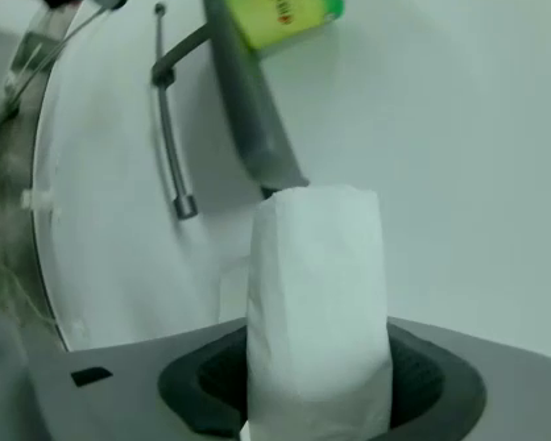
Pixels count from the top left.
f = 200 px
Question: how far the point at 237,275 from the grey wall shelf @ 243,98
A) 5.7 cm
B) 17.5 cm
C) 10.0 cm
D) 30.6 cm
Answer: B)

Question: Distance from the point at 373,175 to the thin old white roll @ 314,321?
A) 7.5 cm
B) 28.2 cm
C) 3.9 cm
D) 14.5 cm
Answer: D)

Question: What's the distance from my viewpoint to the grey wall shelf @ 243,98?
A) 5.5 cm
B) 10.6 cm
Answer: B)

